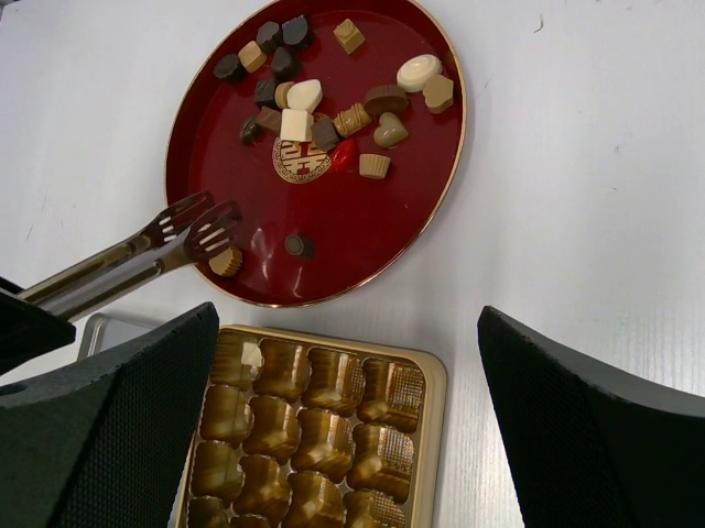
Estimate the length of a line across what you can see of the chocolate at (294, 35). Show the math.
True size ≈ 2.8 cm
Edge pixels: (283, 39), (310, 30)
Apparent size = √((310 − 283)² + (39 − 30)²) = 28 px
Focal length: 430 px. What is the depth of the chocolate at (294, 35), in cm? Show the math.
Depth = focal length × true size / apparent size = 430 × 2.8 / 28 = 43.0 cm
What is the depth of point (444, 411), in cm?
30.8
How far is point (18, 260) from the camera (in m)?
0.559
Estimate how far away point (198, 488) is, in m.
0.329
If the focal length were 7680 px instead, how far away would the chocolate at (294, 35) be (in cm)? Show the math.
Depth = focal length × true size / apparent size = 7680 × 2.8 / 28 = 768.0 cm
